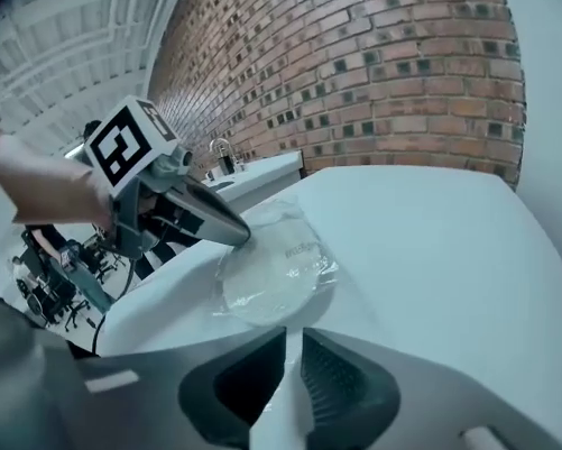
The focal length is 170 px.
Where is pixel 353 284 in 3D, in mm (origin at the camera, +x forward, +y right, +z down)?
(147, 70, 56)

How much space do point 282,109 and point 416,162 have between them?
62.0cm

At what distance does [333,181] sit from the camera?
18.66 inches

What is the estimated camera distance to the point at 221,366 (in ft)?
0.19

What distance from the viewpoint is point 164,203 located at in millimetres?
155

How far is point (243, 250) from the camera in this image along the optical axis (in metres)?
0.21

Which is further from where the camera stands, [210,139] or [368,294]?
[210,139]

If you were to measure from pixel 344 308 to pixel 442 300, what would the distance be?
0.09 meters

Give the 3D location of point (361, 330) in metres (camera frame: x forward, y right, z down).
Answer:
(0.105, 0.061, 0.079)

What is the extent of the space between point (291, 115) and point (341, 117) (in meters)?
0.25

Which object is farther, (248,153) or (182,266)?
(248,153)

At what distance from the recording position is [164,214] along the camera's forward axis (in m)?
0.16

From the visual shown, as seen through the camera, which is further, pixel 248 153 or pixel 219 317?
pixel 248 153

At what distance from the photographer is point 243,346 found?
77 millimetres

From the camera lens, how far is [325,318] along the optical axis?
0.12 meters

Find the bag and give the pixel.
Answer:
(274, 275)

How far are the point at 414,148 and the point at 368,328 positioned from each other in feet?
1.98

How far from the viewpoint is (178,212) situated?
0.16 m
